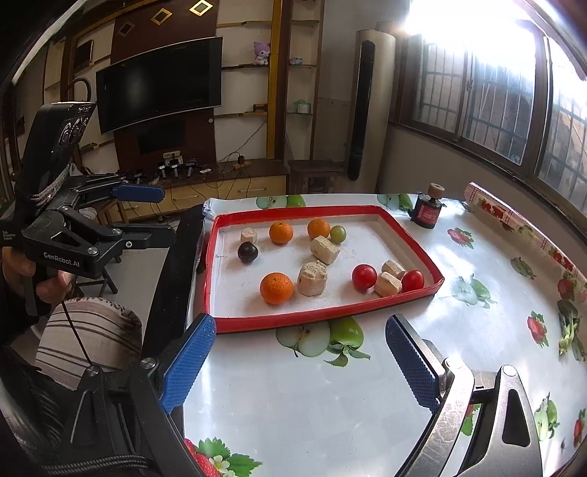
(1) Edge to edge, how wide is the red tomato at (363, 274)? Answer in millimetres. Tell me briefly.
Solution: 32 mm, roughly.
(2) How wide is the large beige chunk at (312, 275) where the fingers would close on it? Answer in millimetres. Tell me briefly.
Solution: 33 mm or so.
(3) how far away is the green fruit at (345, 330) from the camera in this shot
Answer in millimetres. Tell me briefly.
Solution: 234 mm from the camera.
